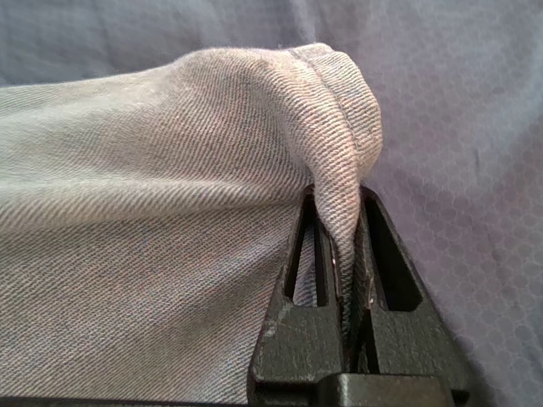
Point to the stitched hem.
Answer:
[344, 130]

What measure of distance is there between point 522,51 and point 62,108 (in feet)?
0.874

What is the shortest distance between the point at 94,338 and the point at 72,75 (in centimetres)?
15.5

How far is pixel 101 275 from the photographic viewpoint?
0.521 feet

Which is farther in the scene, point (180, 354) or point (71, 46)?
point (71, 46)

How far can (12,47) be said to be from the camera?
0.765 ft

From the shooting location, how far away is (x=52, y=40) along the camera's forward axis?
0.763 ft

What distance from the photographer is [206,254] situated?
0.156m

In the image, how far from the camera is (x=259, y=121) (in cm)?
14.8

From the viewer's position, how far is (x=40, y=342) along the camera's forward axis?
155mm

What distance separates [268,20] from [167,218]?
15.2cm

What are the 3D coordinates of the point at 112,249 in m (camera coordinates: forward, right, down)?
(0.159, -0.065, 0.019)

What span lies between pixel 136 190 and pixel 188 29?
0.125 m

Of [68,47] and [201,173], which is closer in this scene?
[201,173]

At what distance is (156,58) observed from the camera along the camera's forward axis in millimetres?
227

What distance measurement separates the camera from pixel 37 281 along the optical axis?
0.520ft

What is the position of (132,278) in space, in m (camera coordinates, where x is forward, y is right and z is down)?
(0.158, -0.057, 0.031)
